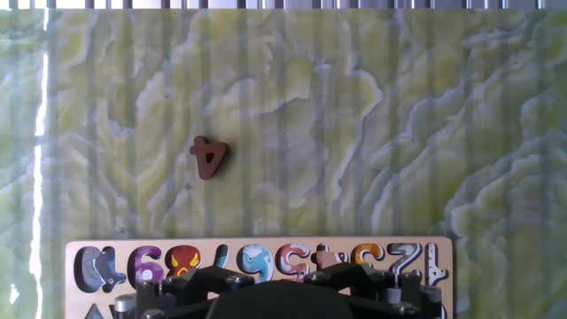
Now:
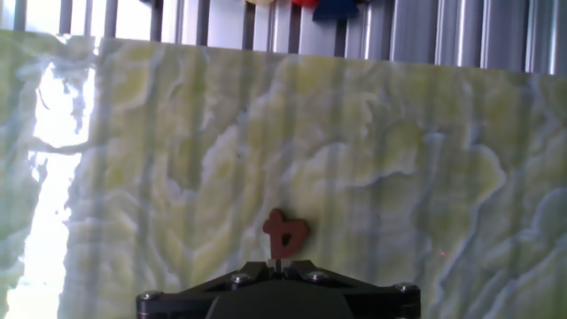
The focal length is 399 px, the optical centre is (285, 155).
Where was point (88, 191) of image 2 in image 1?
[45, 136]
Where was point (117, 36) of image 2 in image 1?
[57, 7]
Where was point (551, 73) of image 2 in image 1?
[412, 7]
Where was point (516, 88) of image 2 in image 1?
[385, 21]
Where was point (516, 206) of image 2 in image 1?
[393, 116]
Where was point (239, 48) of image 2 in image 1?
[159, 7]
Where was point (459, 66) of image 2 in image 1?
[338, 8]
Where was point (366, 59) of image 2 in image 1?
[263, 9]
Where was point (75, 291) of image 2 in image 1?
[42, 219]
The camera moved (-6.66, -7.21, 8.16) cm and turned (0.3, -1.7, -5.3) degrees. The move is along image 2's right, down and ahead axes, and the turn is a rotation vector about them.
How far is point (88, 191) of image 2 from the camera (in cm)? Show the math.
Match in image 1: (45, 136)
Lens distortion: small
With the camera's turn undone = (45, 136) rotated by (-0.3, 1.7, 5.3) degrees = (64, 117)
Shift in y = 117 - 191 = -74 px
Pixels from centre = 117 - 155 = -38 px
Depth = (focal length * move down - pixels from centre * move ahead) / shift = (399 * (-7.21) - (-38) * 8.16) / (-74) = (-2876.79 - (-310.08)) / (-74) = -2566.71 / (-74) = 34.7 cm
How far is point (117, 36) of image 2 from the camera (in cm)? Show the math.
Match in image 1: (57, 7)
Lens distortion: small
With the camera's turn undone = (57, 7) rotated by (-0.3, 1.7, 5.3) degrees = (87, -8)
Shift in y = -8 - 36 = -44 px
Pixels from centre = -8 - 155 = -163 px
Depth = (focal length * move down - pixels from centre * move ahead) / shift = (399 * (-7.21) - (-163) * 8.16) / (-44) = (-2876.79 - (-1330.08)) / (-44) = -1546.71 / (-44) = 35.2 cm
